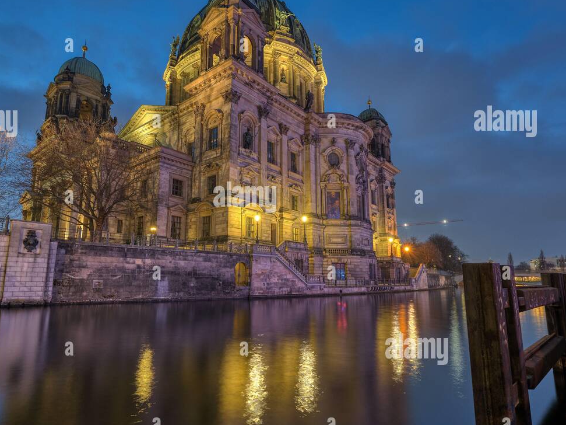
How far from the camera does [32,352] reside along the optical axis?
21.2ft

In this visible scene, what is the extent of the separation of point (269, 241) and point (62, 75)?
128 feet

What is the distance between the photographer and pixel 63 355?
6.31 meters

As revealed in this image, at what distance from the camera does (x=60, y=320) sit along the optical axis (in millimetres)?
10892

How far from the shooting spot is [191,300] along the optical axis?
21.4 metres

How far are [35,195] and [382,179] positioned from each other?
52301 millimetres

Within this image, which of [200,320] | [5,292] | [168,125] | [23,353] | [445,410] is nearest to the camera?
[445,410]

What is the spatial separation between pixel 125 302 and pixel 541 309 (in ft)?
85.8

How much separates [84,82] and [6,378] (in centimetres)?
5201

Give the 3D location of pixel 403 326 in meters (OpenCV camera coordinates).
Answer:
(4.36, 4.20, 12.36)

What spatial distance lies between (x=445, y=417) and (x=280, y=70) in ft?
158

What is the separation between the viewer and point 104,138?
2457 cm

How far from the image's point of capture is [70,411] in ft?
12.1

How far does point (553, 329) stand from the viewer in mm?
6825

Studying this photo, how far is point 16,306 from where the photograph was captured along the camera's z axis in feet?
47.2

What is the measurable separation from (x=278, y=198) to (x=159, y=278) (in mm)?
18724

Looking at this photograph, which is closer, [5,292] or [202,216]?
[5,292]

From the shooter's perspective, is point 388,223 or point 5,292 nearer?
point 5,292

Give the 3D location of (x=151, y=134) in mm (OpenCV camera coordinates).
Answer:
(-18159, -10681, 43167)

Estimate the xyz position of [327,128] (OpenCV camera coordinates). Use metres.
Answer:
(5.74, -11.11, 44.54)

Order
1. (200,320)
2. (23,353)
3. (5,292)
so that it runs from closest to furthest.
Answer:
1. (23,353)
2. (200,320)
3. (5,292)

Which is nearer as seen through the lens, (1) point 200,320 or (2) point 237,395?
(2) point 237,395

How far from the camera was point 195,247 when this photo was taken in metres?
23.1
